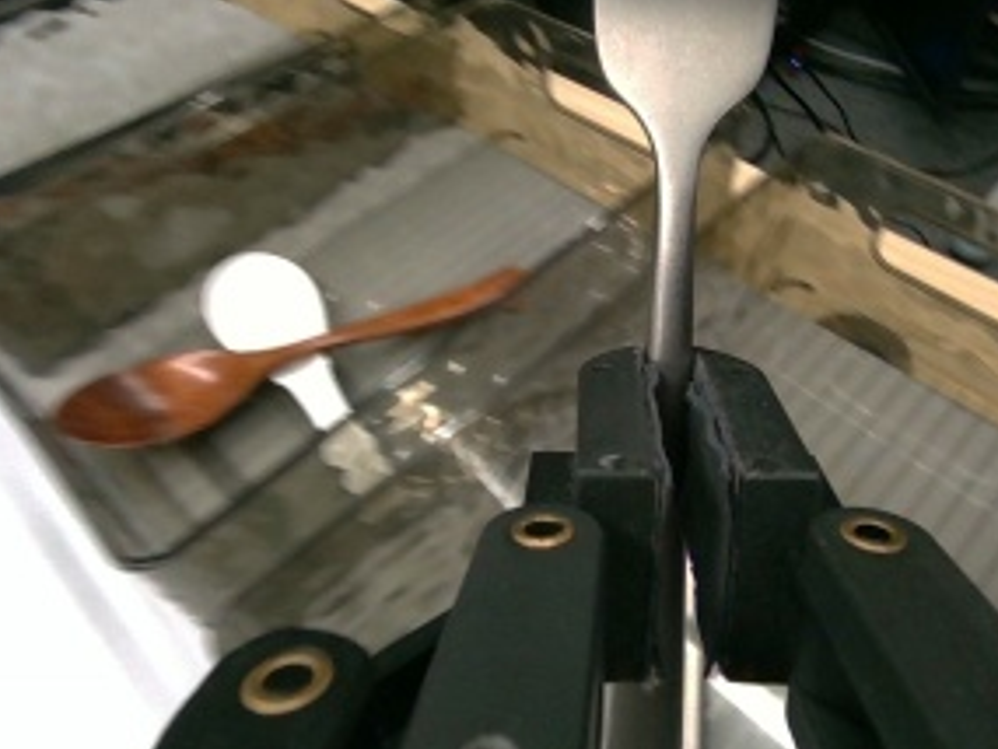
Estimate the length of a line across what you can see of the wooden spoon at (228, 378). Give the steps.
True size: about 17.6 cm
Opposite edges: (65, 433), (520, 281)
Apparent size = sqrt((520 - 65)^2 + (433 - 281)^2) = 480 px
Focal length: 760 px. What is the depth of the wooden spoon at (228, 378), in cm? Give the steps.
Distance from the camera = focal length * true size / apparent size = 760 * 17.6 / 480 = 27.9 cm
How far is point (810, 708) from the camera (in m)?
0.070
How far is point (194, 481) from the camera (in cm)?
28.3
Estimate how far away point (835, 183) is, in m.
0.294
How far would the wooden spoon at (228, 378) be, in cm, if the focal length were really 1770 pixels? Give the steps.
Distance from the camera = focal length * true size / apparent size = 1770 * 17.6 / 480 = 64.9 cm
